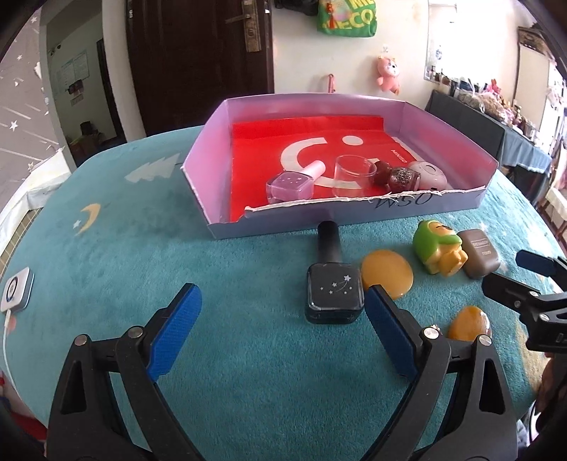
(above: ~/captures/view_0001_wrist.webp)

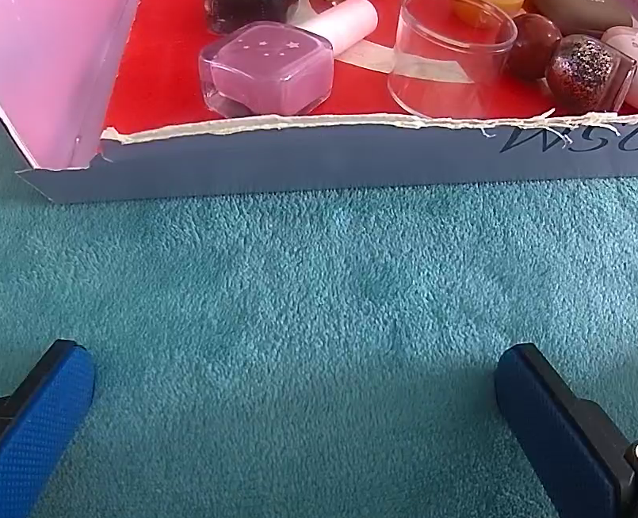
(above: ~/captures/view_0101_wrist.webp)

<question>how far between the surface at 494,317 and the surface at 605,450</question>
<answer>5.7 cm</answer>
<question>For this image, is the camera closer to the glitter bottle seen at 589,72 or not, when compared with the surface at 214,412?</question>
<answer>nope</answer>
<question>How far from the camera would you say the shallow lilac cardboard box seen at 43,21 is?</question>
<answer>12.0 cm</answer>
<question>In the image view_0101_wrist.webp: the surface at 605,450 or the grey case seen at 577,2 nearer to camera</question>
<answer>the surface at 605,450</answer>
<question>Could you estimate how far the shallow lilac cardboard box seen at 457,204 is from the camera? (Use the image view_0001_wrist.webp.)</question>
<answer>17.7 cm</answer>
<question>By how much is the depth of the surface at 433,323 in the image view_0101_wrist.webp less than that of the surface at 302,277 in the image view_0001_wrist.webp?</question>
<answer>2.7 cm</answer>
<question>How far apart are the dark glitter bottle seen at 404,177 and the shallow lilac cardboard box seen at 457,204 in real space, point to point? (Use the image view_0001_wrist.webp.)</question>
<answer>7.0 cm</answer>
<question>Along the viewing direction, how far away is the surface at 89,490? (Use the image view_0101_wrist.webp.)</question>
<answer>9.4 cm</answer>
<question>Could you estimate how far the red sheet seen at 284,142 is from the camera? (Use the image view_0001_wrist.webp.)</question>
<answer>29.9 cm</answer>
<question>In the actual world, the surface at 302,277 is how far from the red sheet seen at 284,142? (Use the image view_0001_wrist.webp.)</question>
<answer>21.7 cm</answer>
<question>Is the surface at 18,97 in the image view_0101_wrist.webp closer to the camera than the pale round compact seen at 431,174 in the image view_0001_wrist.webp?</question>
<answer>yep</answer>
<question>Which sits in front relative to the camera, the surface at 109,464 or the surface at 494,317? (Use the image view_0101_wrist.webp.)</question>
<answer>the surface at 109,464</answer>
